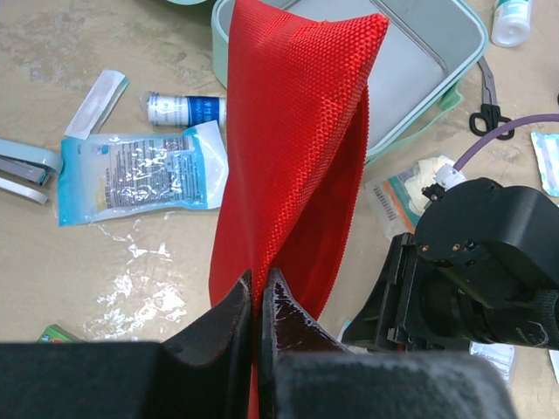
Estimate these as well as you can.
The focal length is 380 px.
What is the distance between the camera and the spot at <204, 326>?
Approx. 0.091 m
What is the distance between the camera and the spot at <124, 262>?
Approx. 0.375 m
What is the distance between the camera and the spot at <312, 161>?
Approx. 0.102 m
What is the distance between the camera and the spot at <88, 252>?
Approx. 0.373 m
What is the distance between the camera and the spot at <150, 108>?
Approx. 0.390 m
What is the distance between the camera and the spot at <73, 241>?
Approx. 0.373 m
